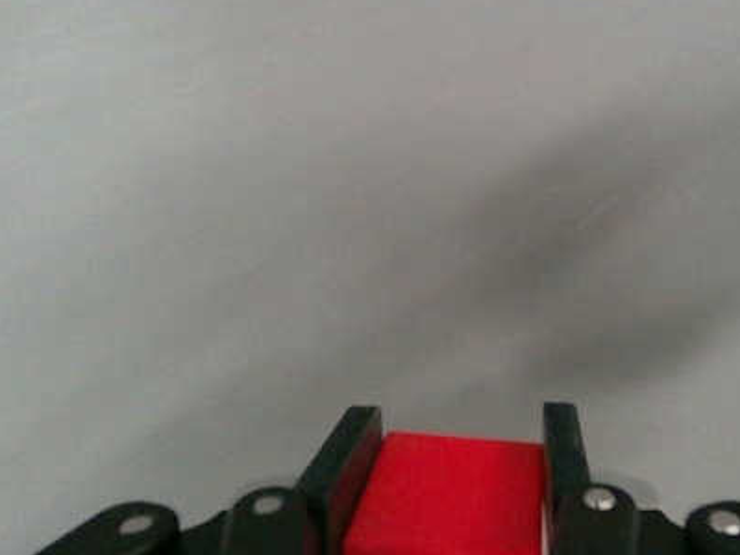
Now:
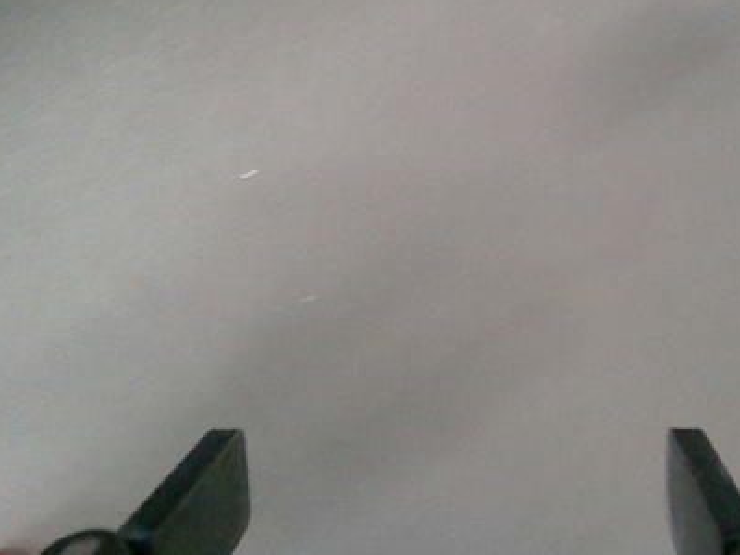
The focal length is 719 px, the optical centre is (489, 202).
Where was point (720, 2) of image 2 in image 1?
[315, 141]
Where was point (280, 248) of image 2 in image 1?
out of view
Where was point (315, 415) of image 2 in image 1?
out of view
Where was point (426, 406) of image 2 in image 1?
out of view
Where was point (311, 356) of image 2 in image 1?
out of view
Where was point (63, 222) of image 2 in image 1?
out of view
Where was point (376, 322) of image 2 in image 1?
out of view
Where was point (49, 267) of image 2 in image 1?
out of view
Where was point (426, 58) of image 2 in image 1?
out of view
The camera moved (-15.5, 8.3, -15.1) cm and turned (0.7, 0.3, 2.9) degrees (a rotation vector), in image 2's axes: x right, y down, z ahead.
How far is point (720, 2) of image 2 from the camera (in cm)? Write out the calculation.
Match in image 1: (315, 141)
Lens distortion: small
Corrected for the turn = (315, 141) rotated by (-0.7, -0.3, -2.9) degrees = (309, 159)
Disparity in x = 309 - 720 = -411 px
Pixels from centre = 309 - 489 = -180 px
Depth = (focal length · move right - pixels from centre · move ahead) / disparity = (719 · (-15.5) - (-180) · (-15.1)) / (-411) = (-11144.5 - 2718) / (-411) = -13862.5 / (-411) = 33.7 cm
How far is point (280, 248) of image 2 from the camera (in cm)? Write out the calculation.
Match in image 1: out of view, so can't triangulate
Depth by eye ≈ 35.4 cm
